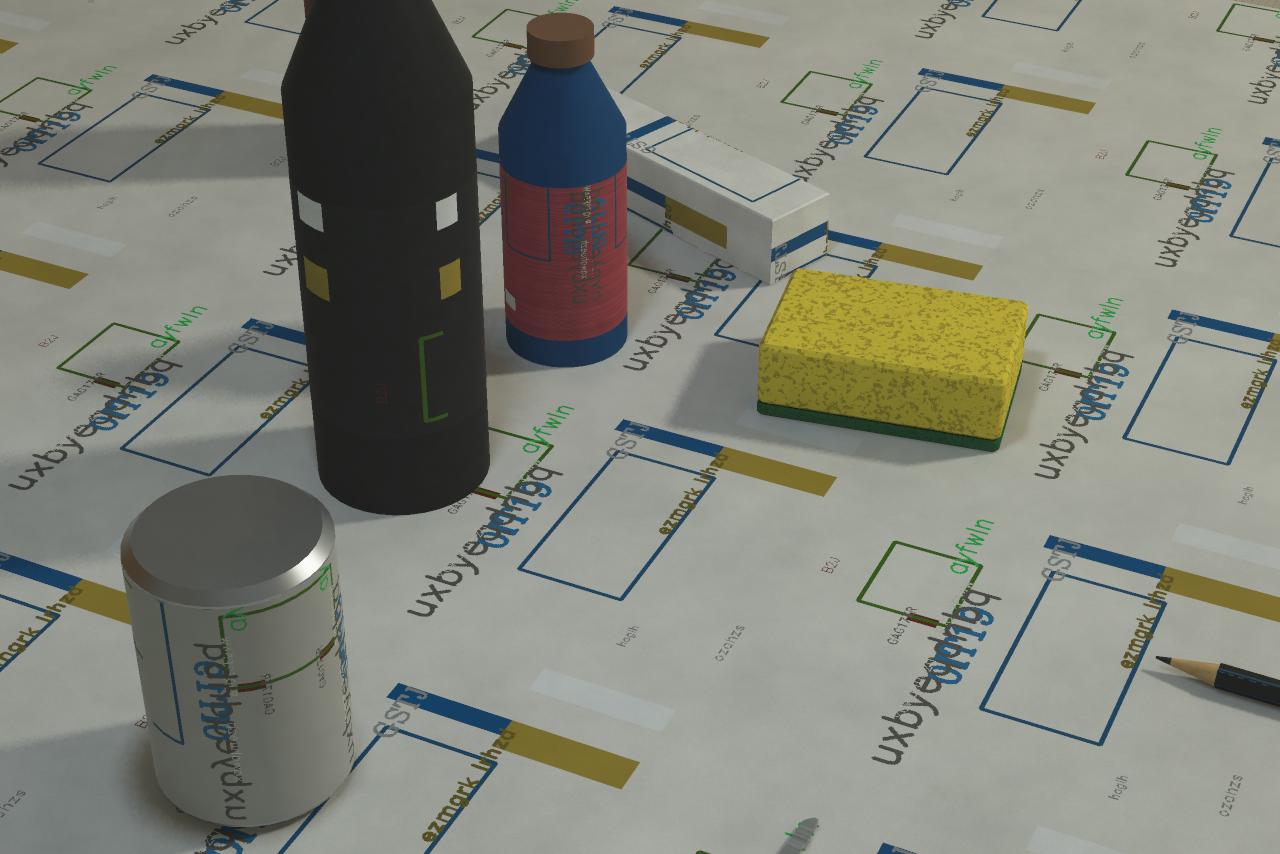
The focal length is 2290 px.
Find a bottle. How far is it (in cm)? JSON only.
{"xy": [563, 202], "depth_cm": 102.8}
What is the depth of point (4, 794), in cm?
84.3
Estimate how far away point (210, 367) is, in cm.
107.9
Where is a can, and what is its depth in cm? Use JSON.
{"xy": [241, 648], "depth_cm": 77.6}
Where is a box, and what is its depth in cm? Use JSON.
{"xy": [721, 196], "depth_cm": 114.0}
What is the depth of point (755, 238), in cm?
113.3
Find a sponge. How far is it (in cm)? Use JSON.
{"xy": [892, 359], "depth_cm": 101.5}
